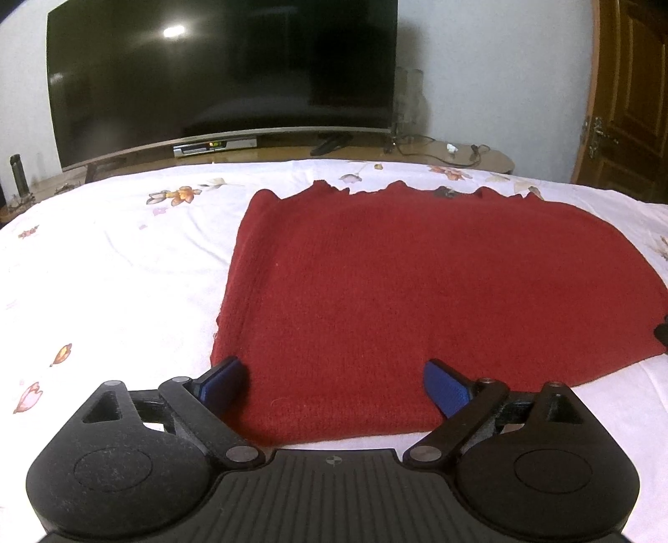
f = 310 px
Taking point (390, 345) as the reference, the television near (221, 70) is farther away by 21.1 in.
The distance separating point (470, 343) and the television near (221, 70) is roughly 37.0 in.
The image puts point (473, 336) at a depth of 6.3 in.
